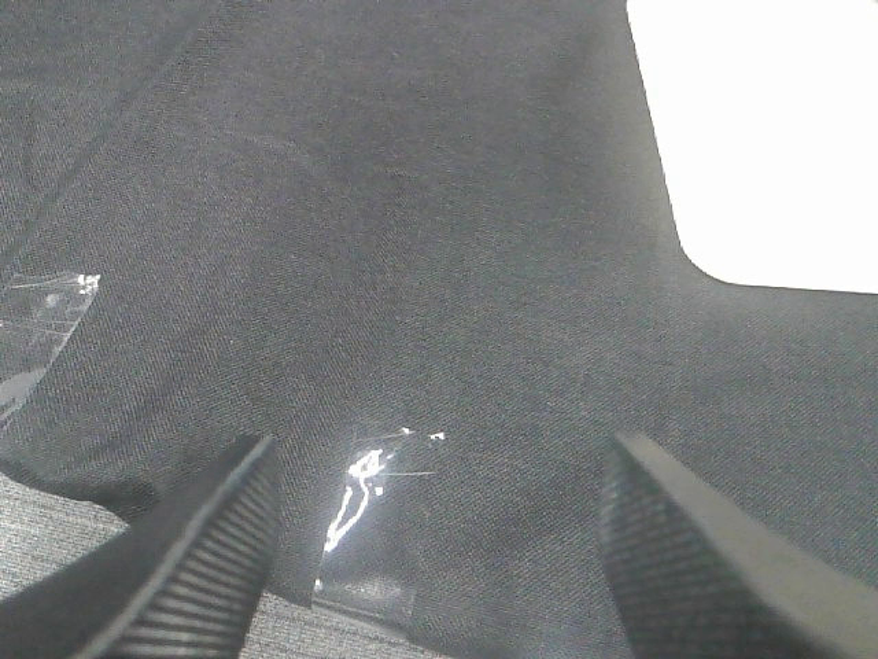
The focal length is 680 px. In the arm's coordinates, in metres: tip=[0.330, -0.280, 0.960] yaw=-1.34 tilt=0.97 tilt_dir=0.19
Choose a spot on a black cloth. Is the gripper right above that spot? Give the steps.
Black cloth: at (454, 206)
Going straight down, the gripper lands: below the picture
Error right in the picture ≈ 0.030 m
Error up in the picture ≈ 0.262 m
Picture right, in the arm's axes = (cos(yaw), sin(yaw)) = (cos(-1.34), sin(-1.34)) = (0.229, -0.973)
Picture up, in the arm's axes = (-sin(yaw), cos(yaw)) = (0.973, 0.229)
Move = error right * picture right + error up * picture up = 0.030 * (0.229, -0.973) + 0.262 * (0.973, 0.229) = (0.262, 0.031) m
Target = tip + move = (0.330, -0.280) + (0.262, 0.031) = (0.592, -0.249) m
Length of the move = sqrt(0.262^2 + 0.031^2) = 0.264 m
Lined up (within 0.02 m)? 0.264 >= 0.02, so no
